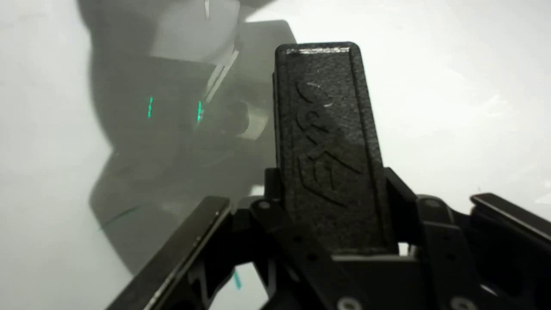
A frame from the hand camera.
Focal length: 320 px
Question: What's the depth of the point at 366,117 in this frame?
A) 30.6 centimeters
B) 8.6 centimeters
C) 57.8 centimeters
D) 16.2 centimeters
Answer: D

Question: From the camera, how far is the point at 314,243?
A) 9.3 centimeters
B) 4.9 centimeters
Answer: A

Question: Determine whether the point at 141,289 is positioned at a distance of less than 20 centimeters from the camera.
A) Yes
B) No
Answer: A

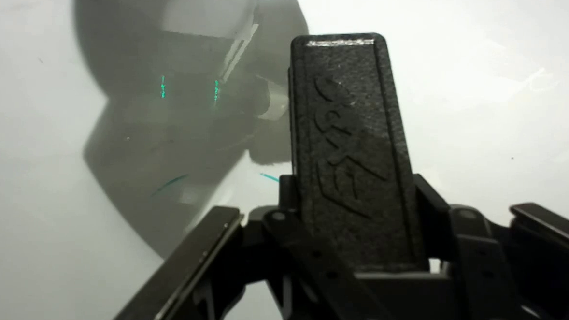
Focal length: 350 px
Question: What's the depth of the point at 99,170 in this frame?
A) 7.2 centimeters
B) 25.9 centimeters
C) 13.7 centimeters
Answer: B

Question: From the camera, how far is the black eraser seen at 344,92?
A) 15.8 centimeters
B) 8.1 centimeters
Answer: A

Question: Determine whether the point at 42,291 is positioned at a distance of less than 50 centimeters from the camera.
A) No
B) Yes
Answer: B

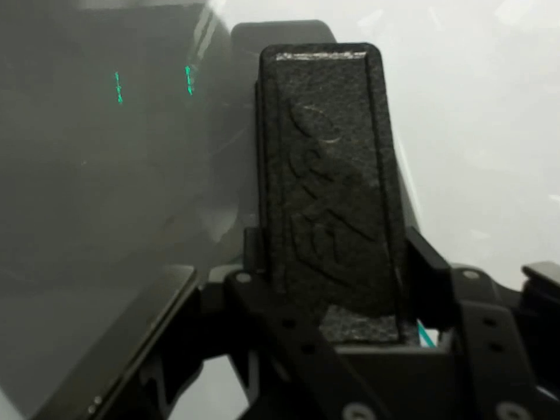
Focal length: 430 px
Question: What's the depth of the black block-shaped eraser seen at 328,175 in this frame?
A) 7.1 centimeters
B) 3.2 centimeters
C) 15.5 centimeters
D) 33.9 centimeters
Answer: C

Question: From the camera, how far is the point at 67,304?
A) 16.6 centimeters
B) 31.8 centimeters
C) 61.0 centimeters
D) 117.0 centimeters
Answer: A

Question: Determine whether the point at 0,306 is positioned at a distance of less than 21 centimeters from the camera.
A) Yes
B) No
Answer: A

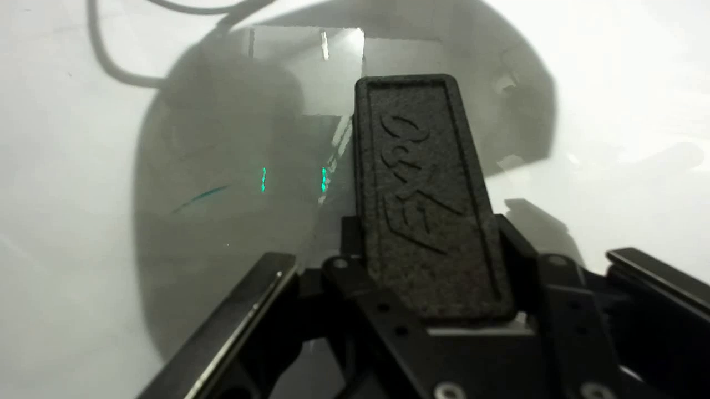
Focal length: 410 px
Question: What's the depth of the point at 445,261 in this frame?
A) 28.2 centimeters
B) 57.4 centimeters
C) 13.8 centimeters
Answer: C

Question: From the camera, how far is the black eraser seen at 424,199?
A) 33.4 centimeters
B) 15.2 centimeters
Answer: B

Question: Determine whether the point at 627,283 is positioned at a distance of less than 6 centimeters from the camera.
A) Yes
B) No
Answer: B

